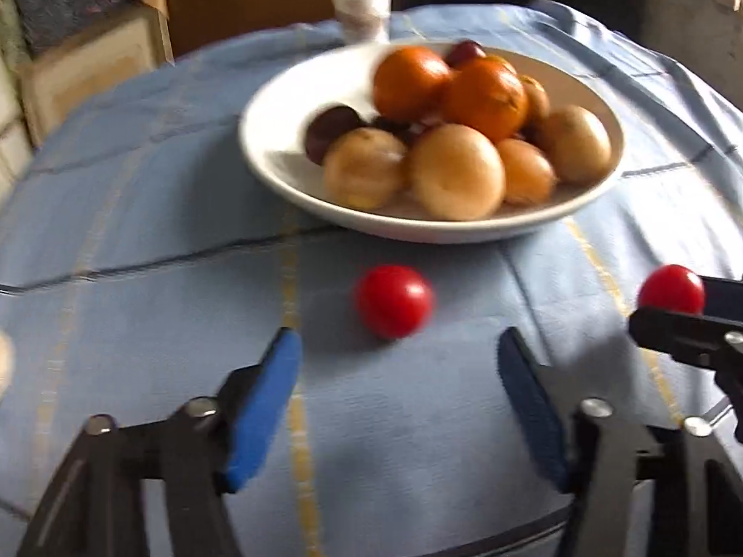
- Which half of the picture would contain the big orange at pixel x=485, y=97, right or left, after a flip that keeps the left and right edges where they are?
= right
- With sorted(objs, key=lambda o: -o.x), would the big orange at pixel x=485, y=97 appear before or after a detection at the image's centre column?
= before
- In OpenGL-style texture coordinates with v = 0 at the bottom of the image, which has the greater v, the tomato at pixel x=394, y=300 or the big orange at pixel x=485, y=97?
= the big orange
